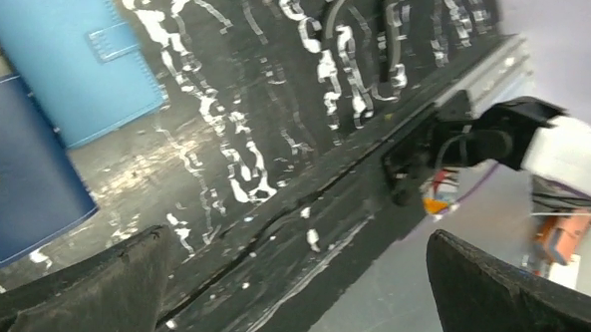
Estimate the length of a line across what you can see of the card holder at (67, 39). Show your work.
True span ~ 7.4 cm
Edge pixels: (24, 79), (121, 18)
Span in the image = sqrt((121 - 24)**2 + (79 - 18)**2) = 115 px
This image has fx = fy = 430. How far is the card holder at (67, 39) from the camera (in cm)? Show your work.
Depth = focal length * true span / span in the image = 430 * 7.4 / 115 = 27.7 cm
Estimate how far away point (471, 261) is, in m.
0.111
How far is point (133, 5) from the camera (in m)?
0.325
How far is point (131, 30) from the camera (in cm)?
32.6
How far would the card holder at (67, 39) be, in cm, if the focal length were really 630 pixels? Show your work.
Depth = focal length * true span / span in the image = 630 * 7.4 / 115 = 40.5 cm
